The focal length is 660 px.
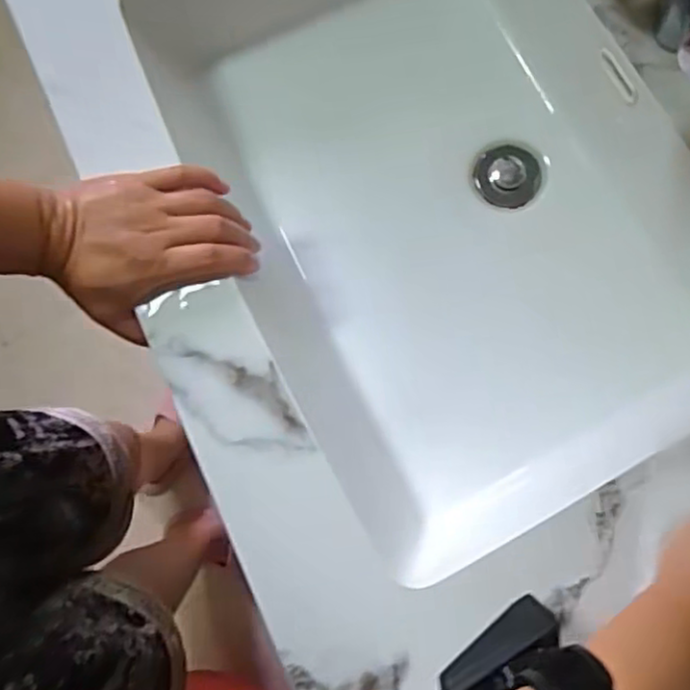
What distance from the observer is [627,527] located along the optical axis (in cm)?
41.0

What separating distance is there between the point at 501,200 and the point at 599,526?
295 millimetres

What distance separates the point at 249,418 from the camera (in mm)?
469

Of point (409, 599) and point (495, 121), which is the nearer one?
point (409, 599)

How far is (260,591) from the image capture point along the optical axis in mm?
458

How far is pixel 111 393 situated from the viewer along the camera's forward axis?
150.7 centimetres

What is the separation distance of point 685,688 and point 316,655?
0.21 metres

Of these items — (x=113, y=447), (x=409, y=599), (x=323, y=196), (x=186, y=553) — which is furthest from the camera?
(x=186, y=553)

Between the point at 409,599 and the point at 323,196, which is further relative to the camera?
the point at 323,196

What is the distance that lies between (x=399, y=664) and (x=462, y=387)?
21.6cm

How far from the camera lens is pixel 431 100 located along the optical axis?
23.65 inches

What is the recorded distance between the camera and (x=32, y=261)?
1.578ft

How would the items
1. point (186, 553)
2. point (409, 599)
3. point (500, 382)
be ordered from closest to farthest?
point (409, 599)
point (500, 382)
point (186, 553)

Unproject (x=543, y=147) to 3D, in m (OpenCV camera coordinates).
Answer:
(0.180, -0.178, 0.554)

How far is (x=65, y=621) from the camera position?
581 millimetres

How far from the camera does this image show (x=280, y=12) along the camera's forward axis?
594mm

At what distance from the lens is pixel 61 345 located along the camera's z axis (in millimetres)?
1455

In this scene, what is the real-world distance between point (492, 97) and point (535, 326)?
21.9 cm

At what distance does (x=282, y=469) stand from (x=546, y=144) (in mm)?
350

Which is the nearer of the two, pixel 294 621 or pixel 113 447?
pixel 294 621

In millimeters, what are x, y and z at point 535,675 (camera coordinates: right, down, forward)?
(94, 154, 325)

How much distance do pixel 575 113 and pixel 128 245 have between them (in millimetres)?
366

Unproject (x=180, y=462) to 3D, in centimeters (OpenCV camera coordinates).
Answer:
(-28.0, 20.1, 132.8)
